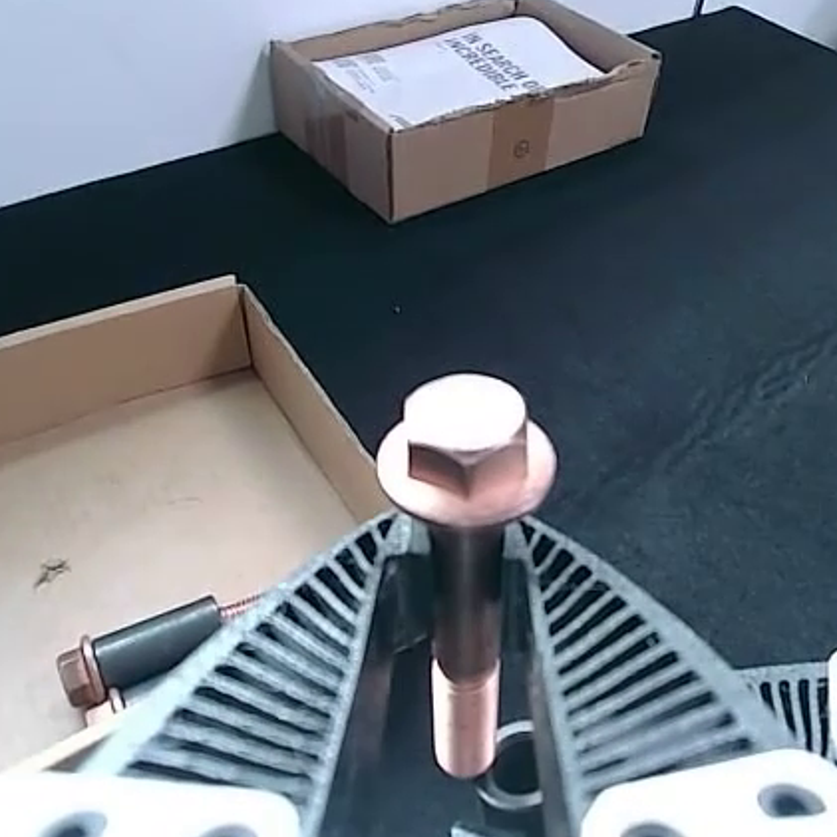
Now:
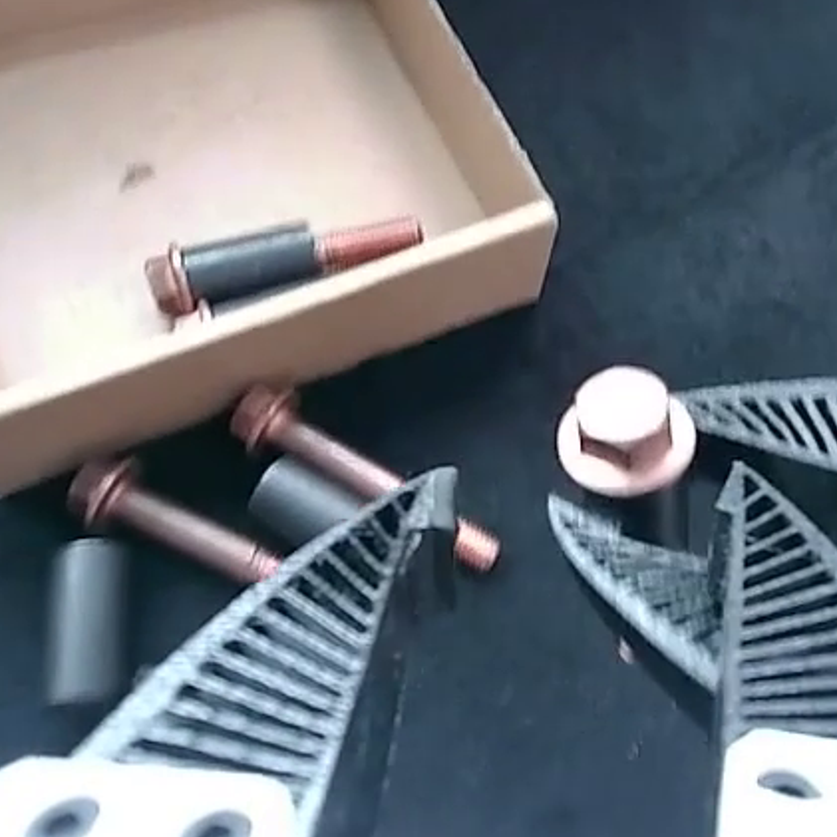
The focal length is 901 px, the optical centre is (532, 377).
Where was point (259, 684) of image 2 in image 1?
on the gripper
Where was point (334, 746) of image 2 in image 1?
on the gripper
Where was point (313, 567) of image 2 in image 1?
on the gripper
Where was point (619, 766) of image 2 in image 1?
out of view
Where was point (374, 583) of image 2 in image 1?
on the gripper
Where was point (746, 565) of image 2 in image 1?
on the gripper
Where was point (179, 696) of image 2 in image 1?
on the gripper
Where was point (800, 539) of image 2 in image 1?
on the gripper
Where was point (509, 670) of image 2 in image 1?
out of view
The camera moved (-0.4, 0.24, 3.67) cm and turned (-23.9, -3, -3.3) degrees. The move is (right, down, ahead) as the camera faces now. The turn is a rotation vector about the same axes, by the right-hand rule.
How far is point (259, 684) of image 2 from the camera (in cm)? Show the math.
Match in image 1: it moves with the camera, so can't triangulate
Estimated depth ≈ 8.1 cm
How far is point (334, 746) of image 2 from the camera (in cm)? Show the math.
Match in image 1: it moves with the camera, so can't triangulate
Estimated depth ≈ 7.6 cm
